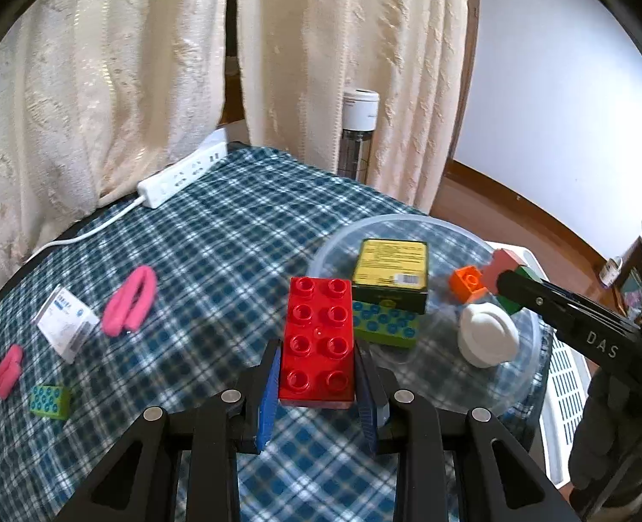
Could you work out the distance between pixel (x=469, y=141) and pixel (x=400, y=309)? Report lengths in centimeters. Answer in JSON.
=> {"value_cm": 251.1}
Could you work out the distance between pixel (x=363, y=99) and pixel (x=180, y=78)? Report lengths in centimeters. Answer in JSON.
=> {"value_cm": 41.2}
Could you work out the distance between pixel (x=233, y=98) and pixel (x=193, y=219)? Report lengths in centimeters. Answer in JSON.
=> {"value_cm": 32.9}
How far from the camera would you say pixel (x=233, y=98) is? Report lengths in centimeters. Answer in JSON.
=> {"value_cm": 47.0}
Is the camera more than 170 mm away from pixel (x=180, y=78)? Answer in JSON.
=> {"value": true}
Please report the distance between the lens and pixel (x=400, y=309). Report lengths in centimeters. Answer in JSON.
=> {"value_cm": 21.2}
